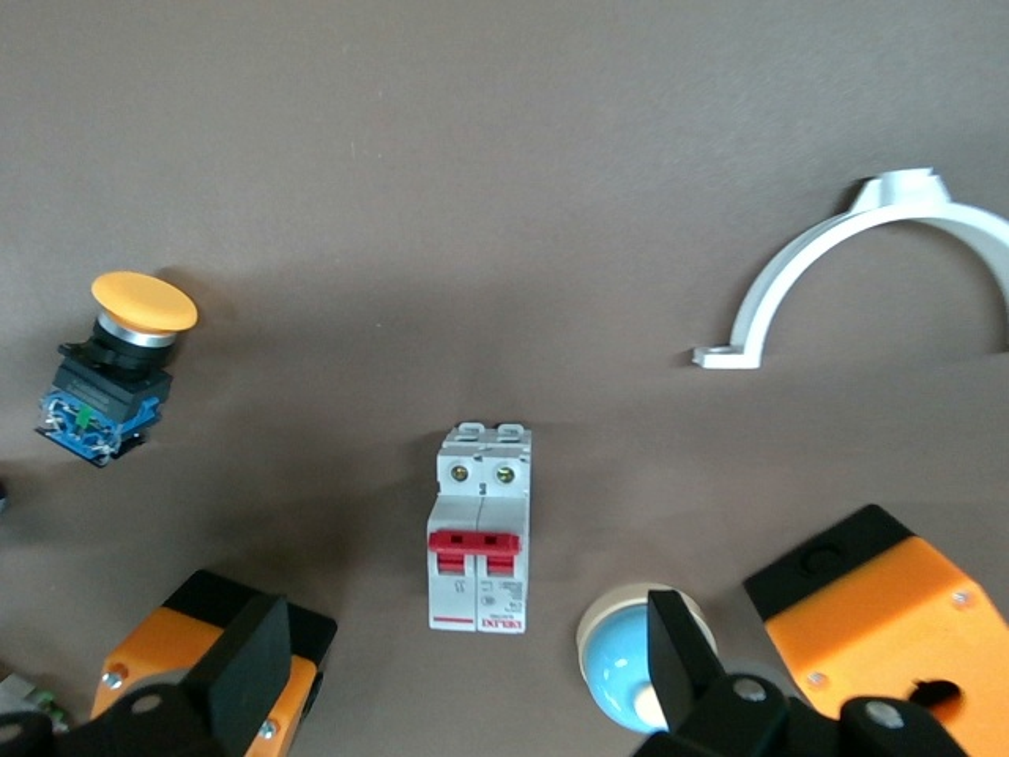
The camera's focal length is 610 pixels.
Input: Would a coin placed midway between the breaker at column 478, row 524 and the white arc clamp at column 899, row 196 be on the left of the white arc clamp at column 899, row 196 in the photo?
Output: yes
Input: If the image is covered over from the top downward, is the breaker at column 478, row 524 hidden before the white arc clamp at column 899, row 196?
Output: no
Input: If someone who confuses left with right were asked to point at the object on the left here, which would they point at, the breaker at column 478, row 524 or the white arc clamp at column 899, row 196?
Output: the white arc clamp
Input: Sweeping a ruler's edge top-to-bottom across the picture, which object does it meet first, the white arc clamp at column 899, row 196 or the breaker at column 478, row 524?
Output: the white arc clamp
